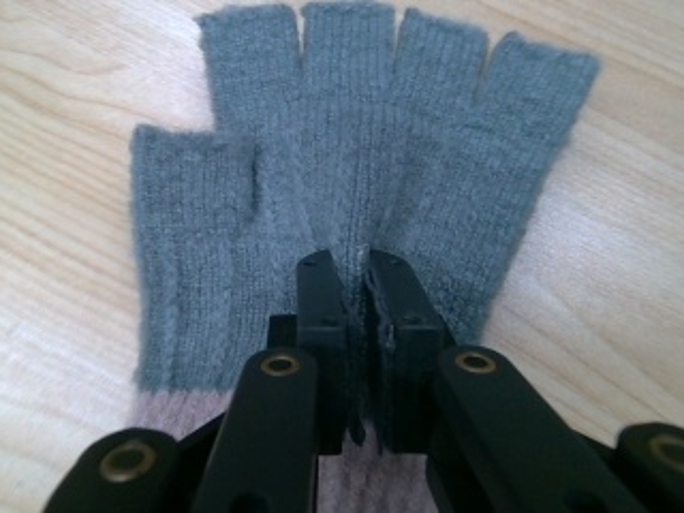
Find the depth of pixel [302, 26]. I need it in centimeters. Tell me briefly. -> I'd estimate 12.5 cm.
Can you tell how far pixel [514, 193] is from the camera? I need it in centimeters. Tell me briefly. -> 11.0 cm from the camera.
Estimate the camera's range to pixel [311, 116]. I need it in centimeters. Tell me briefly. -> Pixel [311, 116] sits about 11.5 cm away.
